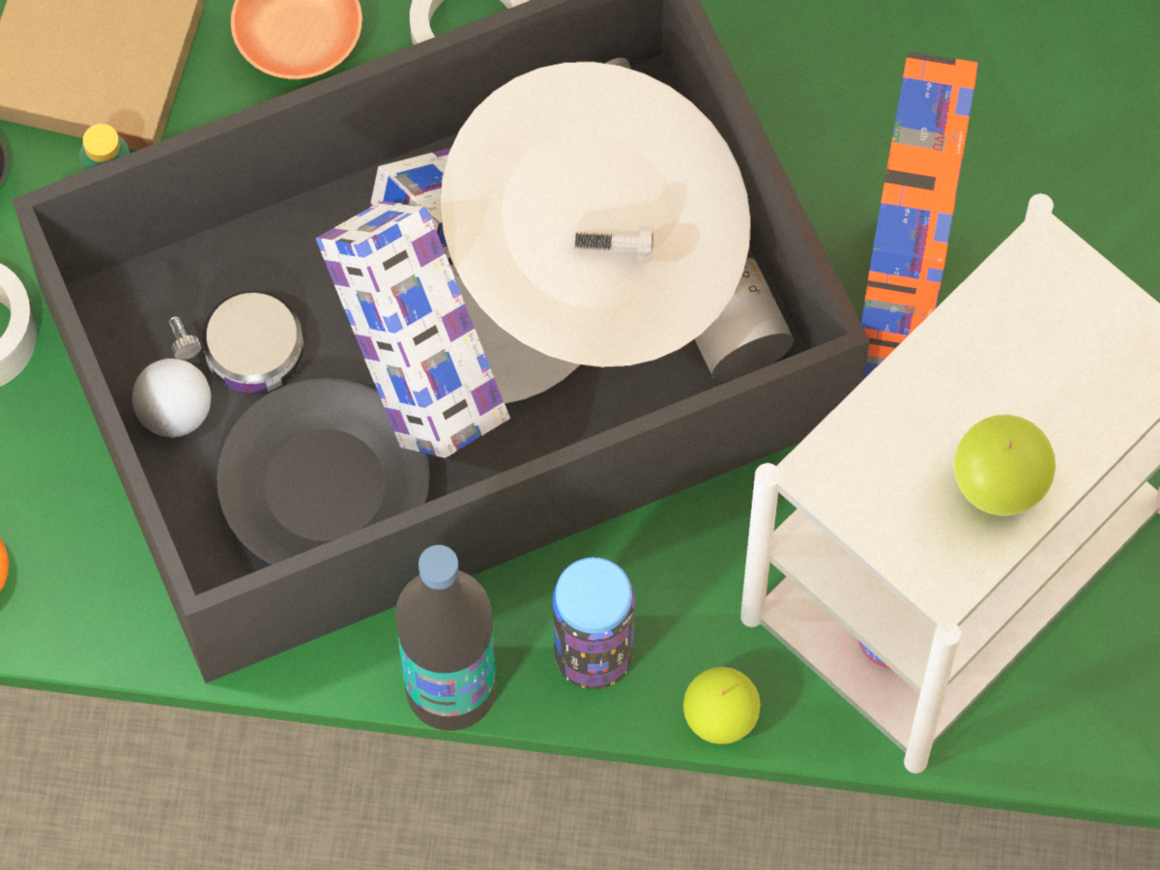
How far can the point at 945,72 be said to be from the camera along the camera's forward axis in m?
3.20

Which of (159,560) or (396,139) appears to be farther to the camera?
(396,139)

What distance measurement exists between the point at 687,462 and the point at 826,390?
13.2 cm

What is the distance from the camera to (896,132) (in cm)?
318.3

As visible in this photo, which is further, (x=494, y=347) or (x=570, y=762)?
(x=570, y=762)

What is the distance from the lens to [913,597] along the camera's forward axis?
3.03 m

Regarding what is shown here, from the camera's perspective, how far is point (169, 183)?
3.39m

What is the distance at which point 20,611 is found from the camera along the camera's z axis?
3.37m

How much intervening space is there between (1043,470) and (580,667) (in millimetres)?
480

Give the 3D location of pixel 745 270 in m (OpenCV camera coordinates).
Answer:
(0.141, -0.140, 3.405)

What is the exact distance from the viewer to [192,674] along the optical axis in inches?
131.79

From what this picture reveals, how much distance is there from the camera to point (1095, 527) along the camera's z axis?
10.541 feet

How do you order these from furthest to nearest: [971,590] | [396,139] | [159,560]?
[396,139]
[159,560]
[971,590]

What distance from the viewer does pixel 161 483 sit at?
3408 mm

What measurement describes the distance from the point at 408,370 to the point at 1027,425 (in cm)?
55.2

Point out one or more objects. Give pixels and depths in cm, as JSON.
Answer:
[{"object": "box", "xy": [413, 328], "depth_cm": 327.9}, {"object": "bottle", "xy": [446, 644], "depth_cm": 314.4}]

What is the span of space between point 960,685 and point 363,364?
58.3 centimetres

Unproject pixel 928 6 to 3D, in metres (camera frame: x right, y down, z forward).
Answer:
(0.312, -0.384, 3.581)
